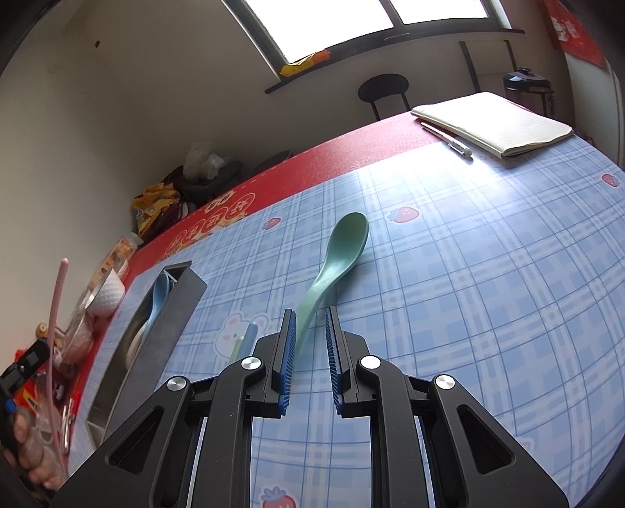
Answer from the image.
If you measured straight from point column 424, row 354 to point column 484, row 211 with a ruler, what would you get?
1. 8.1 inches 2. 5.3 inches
2
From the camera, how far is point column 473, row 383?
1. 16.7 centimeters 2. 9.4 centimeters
2
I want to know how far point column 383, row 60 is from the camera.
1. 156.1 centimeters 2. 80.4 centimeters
2
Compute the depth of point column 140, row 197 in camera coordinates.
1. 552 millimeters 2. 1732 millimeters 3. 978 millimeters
3
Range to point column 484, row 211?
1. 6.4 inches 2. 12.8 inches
1
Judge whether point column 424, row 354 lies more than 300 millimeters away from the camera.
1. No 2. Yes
1
